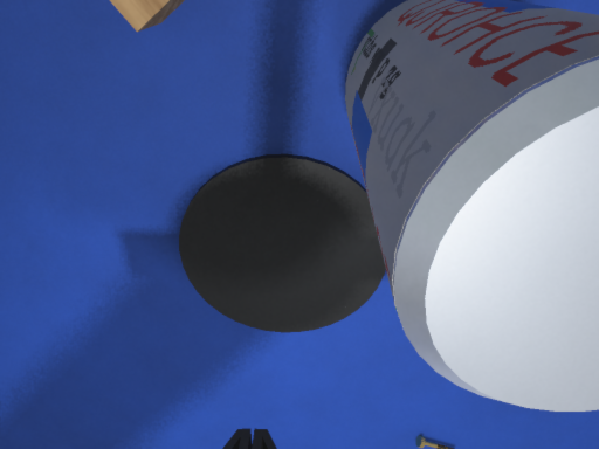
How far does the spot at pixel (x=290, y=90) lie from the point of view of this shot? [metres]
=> 0.171 m.
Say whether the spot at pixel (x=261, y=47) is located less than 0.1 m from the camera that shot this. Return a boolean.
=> False
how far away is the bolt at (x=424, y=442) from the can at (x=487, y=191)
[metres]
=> 0.264 m.
